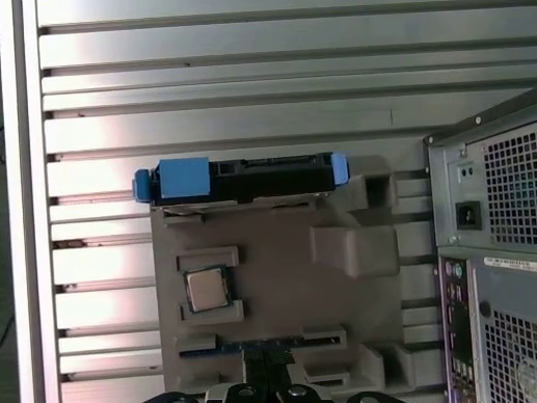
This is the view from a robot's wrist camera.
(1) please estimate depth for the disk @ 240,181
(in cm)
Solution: 22.3 cm
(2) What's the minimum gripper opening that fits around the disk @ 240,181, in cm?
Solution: 2.3 cm
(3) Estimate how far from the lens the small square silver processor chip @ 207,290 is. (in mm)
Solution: 355 mm
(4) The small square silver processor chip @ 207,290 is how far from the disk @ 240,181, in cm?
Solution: 15.9 cm
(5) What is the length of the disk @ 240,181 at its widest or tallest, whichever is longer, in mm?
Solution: 112 mm
